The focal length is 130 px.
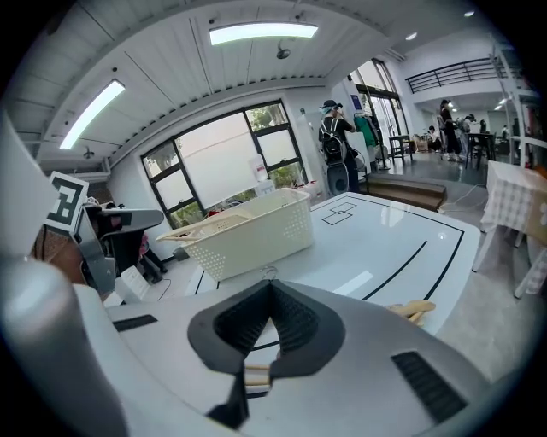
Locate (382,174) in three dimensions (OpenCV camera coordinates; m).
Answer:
(2.496, -0.956, 2.320)

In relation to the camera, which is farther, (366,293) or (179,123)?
(179,123)

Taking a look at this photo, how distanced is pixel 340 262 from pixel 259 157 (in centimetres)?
231.2

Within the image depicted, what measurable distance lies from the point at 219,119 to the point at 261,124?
38.49 inches

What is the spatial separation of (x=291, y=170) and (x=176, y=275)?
3.389 metres

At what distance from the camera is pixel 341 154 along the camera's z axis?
1.404 meters

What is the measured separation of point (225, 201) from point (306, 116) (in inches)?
98.37

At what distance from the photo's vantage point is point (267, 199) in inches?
20.66

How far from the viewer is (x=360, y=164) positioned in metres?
1.906

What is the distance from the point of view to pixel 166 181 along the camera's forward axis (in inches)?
97.84

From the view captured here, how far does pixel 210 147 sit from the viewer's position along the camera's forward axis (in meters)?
2.529

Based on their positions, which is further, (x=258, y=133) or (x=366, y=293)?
(x=258, y=133)

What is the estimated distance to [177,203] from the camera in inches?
105.50

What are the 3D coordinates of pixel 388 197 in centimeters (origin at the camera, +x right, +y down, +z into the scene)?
(198.0, -32.7, 174.9)

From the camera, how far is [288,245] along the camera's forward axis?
0.334 m

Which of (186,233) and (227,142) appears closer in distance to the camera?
(186,233)

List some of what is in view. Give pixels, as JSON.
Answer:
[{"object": "wire hook", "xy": [269, 272]}]

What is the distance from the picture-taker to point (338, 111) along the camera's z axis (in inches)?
52.22
